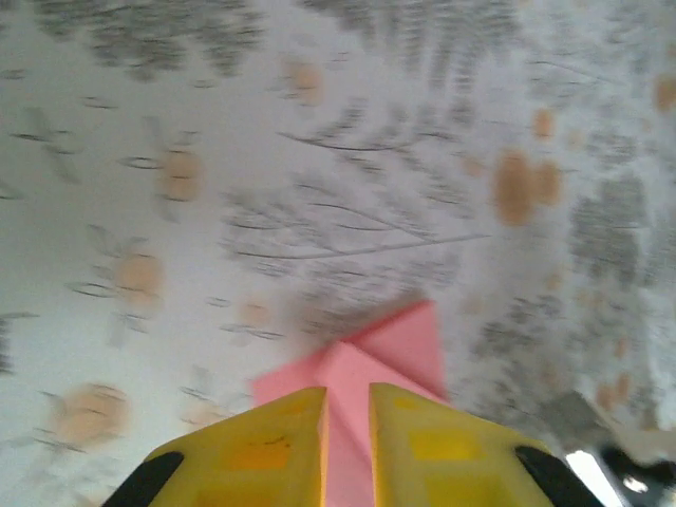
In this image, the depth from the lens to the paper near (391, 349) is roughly 0.191 m.
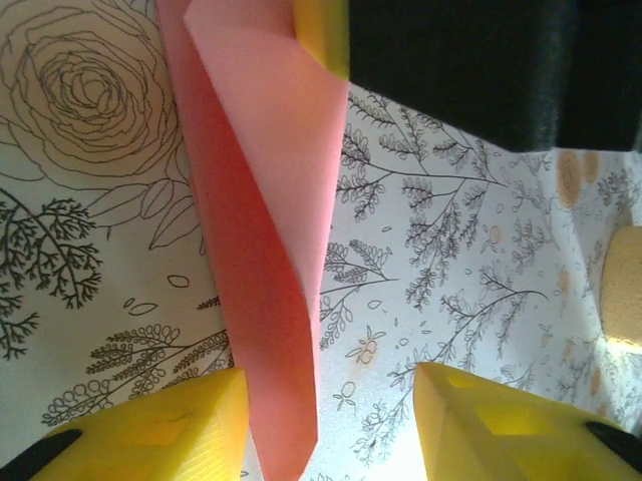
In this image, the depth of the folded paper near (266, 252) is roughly 0.104 m.
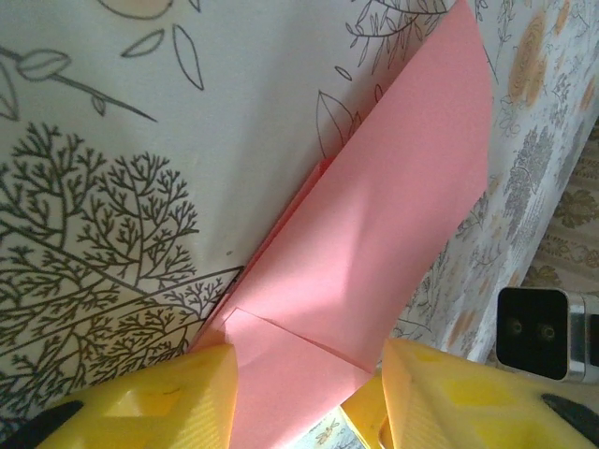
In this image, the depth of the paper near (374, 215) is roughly 0.116 m.
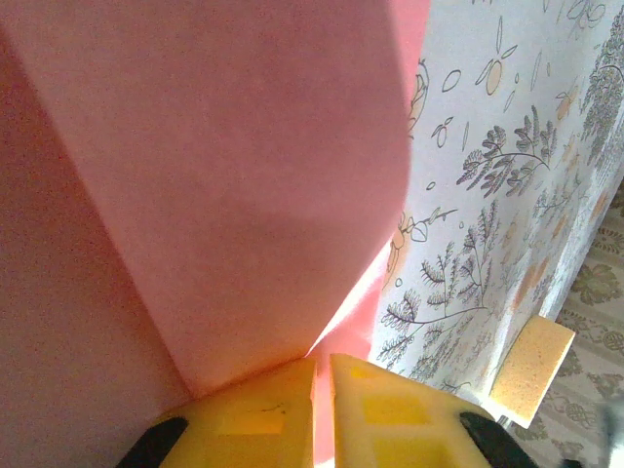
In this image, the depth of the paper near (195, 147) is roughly 0.054 m.
